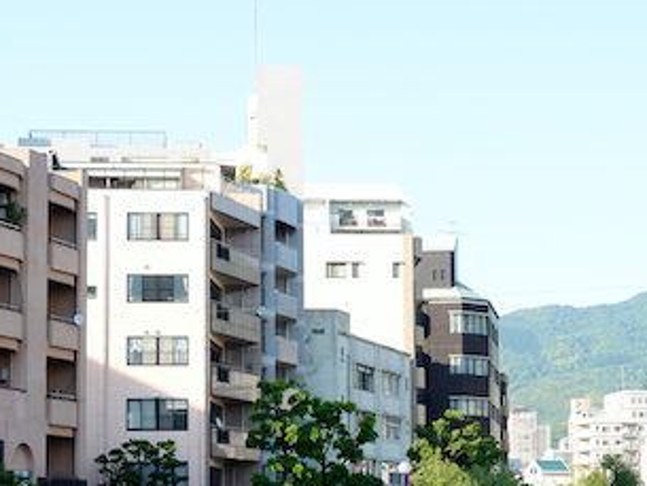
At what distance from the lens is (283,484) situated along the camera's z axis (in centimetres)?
6128

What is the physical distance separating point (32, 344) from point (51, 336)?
6.06 ft

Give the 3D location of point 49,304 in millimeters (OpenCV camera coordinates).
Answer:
(-11012, 2495, 64248)

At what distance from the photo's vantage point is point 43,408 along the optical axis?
60.5 metres

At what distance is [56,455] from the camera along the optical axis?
64.5m

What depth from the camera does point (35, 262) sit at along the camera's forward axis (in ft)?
198

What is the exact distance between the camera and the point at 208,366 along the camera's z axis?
68140mm

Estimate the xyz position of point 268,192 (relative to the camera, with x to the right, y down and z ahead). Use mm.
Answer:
(-2658, -2435, 77156)

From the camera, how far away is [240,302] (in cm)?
7485

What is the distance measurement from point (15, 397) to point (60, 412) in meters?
4.27

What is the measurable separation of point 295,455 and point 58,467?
9.72 metres

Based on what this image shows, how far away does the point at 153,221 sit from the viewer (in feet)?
228

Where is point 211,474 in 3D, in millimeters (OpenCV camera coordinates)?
(-4842, 9948, 68030)

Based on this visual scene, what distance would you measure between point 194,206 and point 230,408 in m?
9.49

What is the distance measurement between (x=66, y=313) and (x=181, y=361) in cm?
611

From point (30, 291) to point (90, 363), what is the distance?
844 centimetres

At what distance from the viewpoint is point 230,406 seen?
71934mm

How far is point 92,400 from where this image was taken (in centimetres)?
6743
